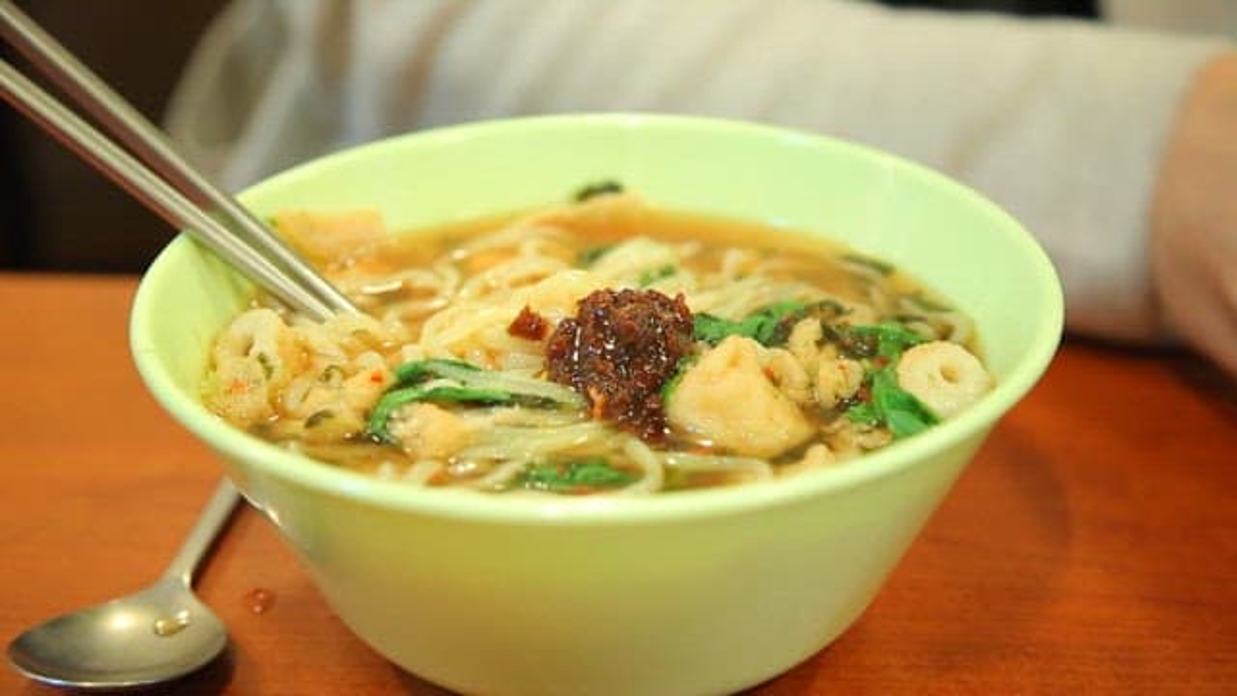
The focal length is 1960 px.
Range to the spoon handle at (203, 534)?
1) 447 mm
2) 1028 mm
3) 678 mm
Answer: 1
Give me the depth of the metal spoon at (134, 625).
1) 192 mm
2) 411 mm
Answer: 2
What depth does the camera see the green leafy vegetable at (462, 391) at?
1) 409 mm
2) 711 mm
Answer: 1
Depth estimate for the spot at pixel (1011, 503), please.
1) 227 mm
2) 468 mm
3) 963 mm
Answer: 2
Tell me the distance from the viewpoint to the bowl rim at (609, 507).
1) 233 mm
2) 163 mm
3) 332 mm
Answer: 3
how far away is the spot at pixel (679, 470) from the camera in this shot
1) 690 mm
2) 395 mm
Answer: 2
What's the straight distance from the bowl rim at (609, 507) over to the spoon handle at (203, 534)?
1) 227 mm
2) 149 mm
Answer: 2
